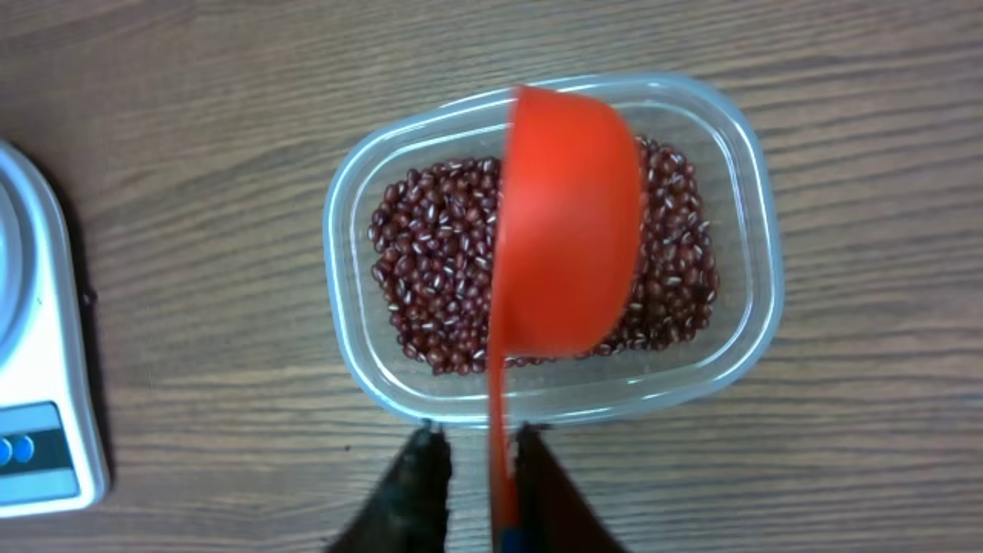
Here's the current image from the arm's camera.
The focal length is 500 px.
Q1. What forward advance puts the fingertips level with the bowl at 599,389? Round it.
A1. 7 centimetres.

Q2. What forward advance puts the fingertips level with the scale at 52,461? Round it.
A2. 13 centimetres.

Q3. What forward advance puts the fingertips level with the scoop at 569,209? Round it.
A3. 2 centimetres.

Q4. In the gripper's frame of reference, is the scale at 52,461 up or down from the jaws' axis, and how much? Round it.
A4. 13 centimetres down.

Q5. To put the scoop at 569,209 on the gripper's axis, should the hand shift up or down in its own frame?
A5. Up.

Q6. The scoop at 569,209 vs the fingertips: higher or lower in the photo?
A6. Higher.

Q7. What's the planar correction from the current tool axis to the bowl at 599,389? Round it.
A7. 4 centimetres right, 4 centimetres down.

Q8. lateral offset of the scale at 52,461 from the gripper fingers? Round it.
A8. 24 centimetres left.

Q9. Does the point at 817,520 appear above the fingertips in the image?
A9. No.

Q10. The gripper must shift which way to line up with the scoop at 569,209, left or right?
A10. Right.

